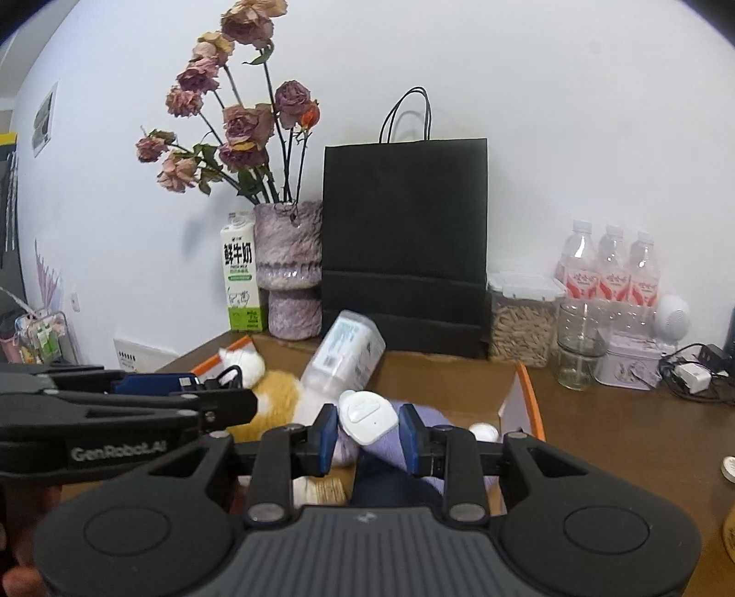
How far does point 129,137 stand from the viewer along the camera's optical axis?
0.732 meters

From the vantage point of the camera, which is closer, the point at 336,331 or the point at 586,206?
the point at 336,331

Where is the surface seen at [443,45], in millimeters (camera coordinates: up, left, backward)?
(504, -131, -434)

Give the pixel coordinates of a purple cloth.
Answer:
(427, 413)

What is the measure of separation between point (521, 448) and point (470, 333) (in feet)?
1.354

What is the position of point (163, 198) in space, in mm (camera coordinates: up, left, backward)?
(360, 555, -754)

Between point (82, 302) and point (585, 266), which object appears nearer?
point (585, 266)

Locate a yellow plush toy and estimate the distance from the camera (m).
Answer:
(279, 395), 0.287 m

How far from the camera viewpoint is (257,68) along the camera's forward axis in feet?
1.805

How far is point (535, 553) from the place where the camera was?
0.137 ft

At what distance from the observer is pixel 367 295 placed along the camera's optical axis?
20.59 inches

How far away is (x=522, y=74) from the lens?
41.0 centimetres

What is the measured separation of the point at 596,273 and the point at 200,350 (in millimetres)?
679

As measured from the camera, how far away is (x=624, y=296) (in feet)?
1.422

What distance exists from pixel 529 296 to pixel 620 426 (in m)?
0.214

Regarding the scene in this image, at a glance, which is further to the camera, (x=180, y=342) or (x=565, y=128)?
(x=180, y=342)

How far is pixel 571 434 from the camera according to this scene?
1.048ft

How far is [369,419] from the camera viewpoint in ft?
0.495

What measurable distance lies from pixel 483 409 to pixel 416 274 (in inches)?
8.62
